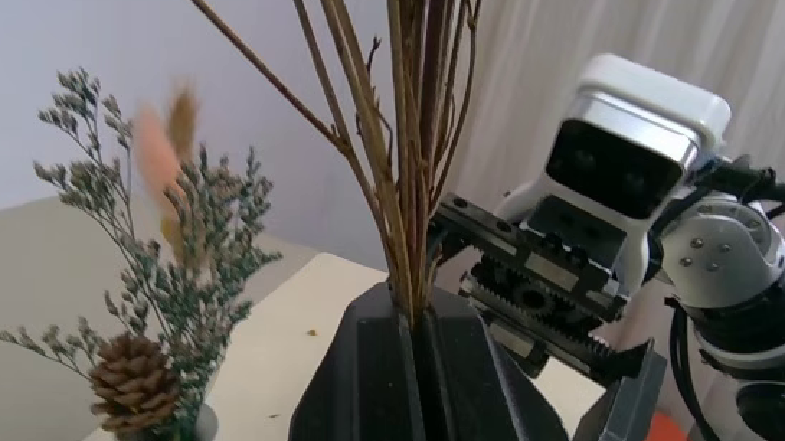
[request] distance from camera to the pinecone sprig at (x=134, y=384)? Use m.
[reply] 0.231 metres.
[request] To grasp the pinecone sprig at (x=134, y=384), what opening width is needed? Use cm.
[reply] 3.1 centimetres.
